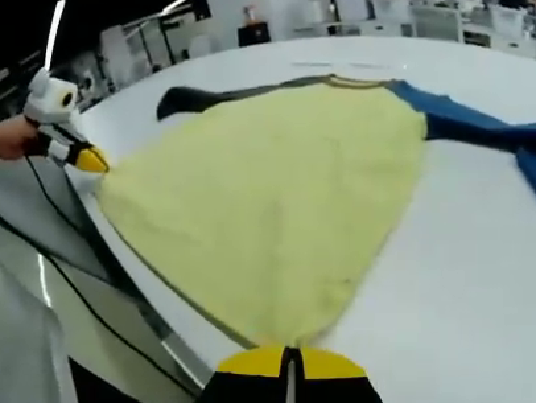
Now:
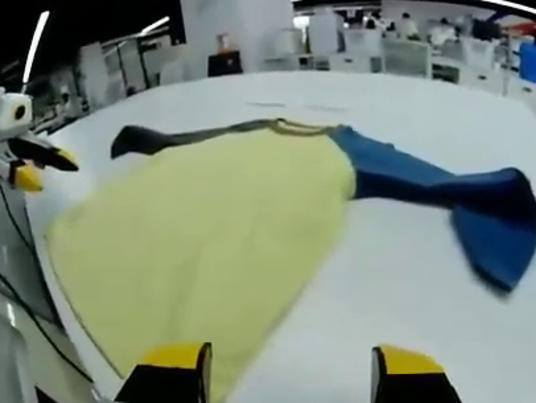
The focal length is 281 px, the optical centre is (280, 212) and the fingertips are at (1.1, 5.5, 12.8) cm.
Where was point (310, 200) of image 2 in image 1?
[385, 143]
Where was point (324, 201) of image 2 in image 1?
[399, 143]
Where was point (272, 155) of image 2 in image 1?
[333, 105]
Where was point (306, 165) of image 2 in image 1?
[374, 111]
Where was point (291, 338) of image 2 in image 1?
[393, 266]
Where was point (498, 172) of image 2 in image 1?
out of view
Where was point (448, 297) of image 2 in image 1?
[529, 224]
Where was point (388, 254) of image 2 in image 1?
[470, 187]
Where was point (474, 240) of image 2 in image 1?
out of view
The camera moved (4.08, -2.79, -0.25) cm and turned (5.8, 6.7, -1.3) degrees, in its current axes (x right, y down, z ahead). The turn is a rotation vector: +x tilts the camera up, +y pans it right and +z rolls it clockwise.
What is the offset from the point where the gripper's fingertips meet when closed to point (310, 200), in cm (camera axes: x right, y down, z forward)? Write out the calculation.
In image 1: (385, 143)
Lens distortion: too large to triangulate
Estimated depth ≈ 24.6 cm
Right of the camera = (x − centre x) × depth ÷ focal length = (310 − 280) × 24.6 ÷ 281 = 2.6 cm
Down from the camera = (y − centre y) × depth ÷ focal length = (200 − 212) × 24.6 ÷ 281 = -1.1 cm
Offset = (right, down, depth) − fingertips = (2.6, -1.1, 24.6) − (1.1, 5.5, 12.8) = (1.5, -6.6, 11.8) cm
If I closed now, would that point be between the fingertips? no
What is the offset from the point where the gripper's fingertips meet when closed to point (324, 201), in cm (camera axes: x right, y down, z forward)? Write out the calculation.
In image 1: (399, 143)
Lens distortion: too large to triangulate
Estimated depth ≈ 24.5 cm
Right of the camera = (x − centre x) × depth ÷ focal length = (324 − 280) × 24.5 ÷ 281 = 3.8 cm
Down from the camera = (y − centre y) × depth ÷ focal length = (201 − 212) × 24.5 ÷ 281 = -1.0 cm
Offset = (right, down, depth) − fingertips = (3.8, -1.0, 24.5) − (1.1, 5.5, 12.8) = (2.7, -6.5, 11.7) cm
If I closed now, would that point be between the fingertips? no
